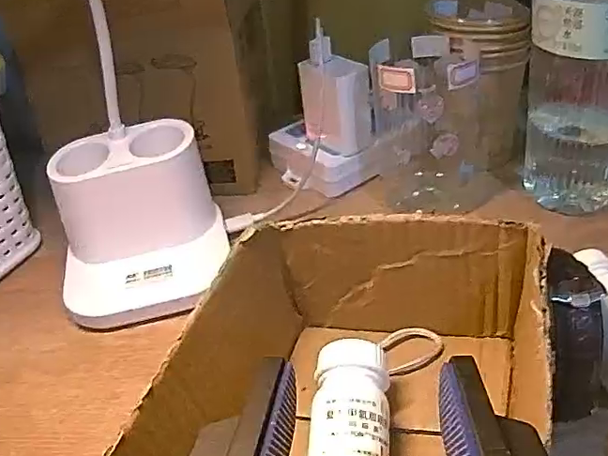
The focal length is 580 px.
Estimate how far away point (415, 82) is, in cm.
30.2
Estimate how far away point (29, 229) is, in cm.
33.8
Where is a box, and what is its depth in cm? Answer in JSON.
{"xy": [298, 286], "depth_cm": 27.0}
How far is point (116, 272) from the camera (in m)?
0.310
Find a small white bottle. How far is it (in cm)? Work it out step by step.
Location: (351, 409)
Endpoints: (311, 421), (389, 422)
Apparent size = √((389 - 311)² + (422 - 421)²) = 78 px
Physical size ≈ 2.9 cm
Distance = focal length · physical size / apparent size = 580 · 2.9 / 78 = 21.6 cm
